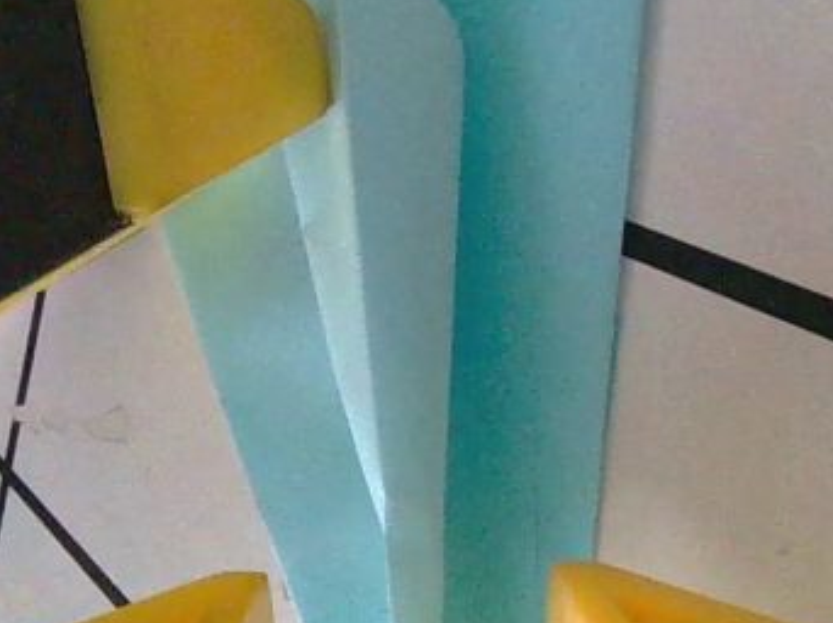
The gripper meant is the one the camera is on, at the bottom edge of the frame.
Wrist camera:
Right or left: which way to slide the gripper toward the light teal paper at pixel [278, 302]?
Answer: left
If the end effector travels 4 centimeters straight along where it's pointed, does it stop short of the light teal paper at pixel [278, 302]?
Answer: yes
